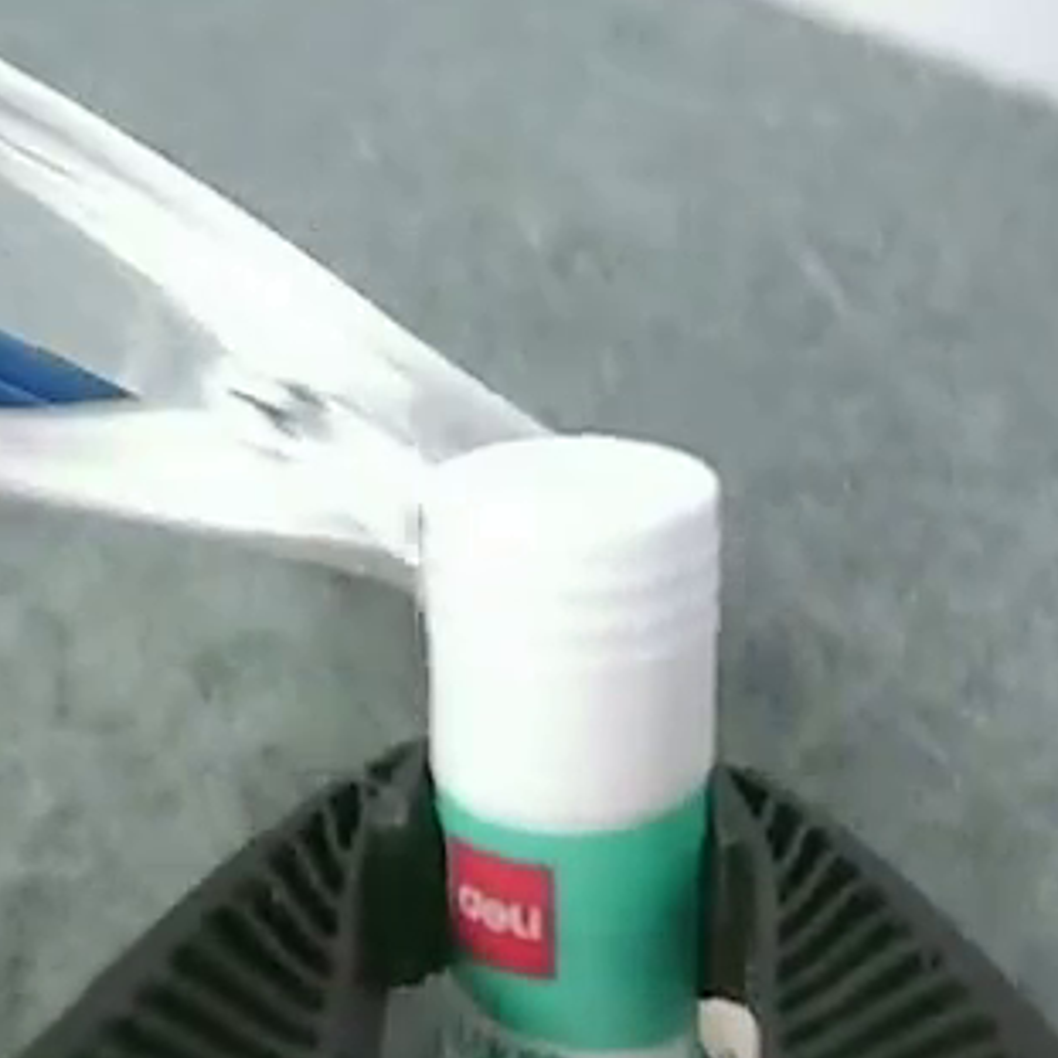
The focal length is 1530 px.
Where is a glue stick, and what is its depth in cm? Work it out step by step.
Position in the image: (573, 546)
Edge pixels: (450, 877), (699, 877)
Size in the image = 699 - 450 = 249 px
Actual size: about 1.9 cm
Depth = focal length * actual size / size in the image = 1530 * 1.9 / 249 = 11.7 cm
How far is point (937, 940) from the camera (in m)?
0.102
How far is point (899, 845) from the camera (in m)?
0.327
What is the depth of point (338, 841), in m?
0.112
